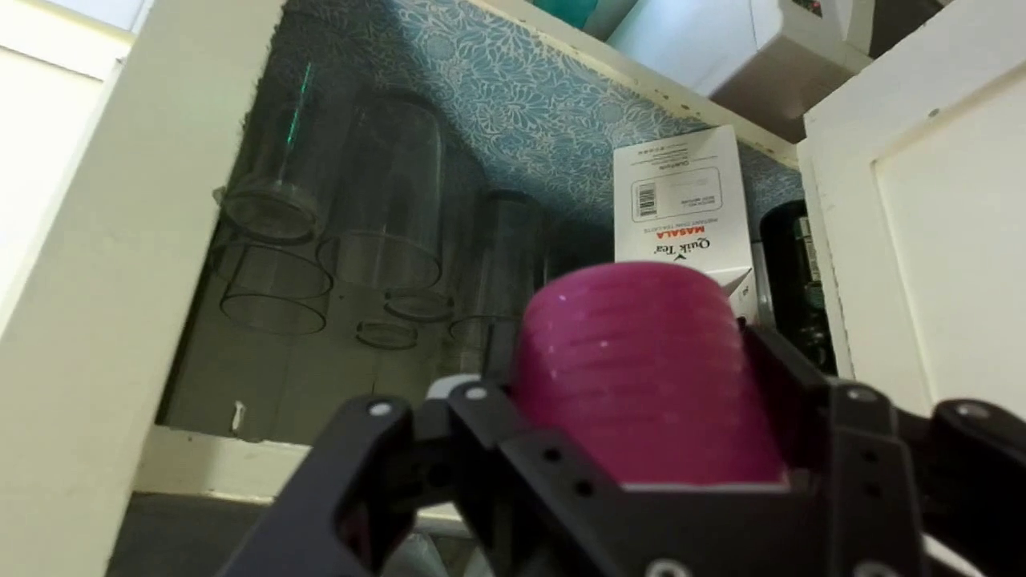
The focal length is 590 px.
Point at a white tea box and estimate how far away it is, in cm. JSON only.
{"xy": [677, 192], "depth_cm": 44.5}
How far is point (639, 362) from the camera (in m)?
0.134
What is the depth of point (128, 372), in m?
0.186
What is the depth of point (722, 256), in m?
0.412
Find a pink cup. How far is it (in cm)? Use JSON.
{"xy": [641, 384], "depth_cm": 13.1}
